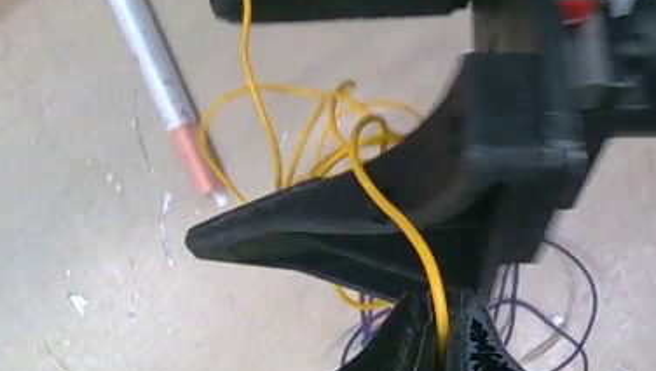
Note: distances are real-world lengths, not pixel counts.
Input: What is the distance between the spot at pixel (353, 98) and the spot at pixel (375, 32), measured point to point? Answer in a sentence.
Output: As the crow flies, the spot at pixel (353, 98) to the spot at pixel (375, 32) is 3 cm.
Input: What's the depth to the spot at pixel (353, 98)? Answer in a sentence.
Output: In this image, the depth of the spot at pixel (353, 98) is roughly 34 cm.
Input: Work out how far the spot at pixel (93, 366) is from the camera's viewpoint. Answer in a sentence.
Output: The spot at pixel (93, 366) appears at a camera distance of 34 cm.
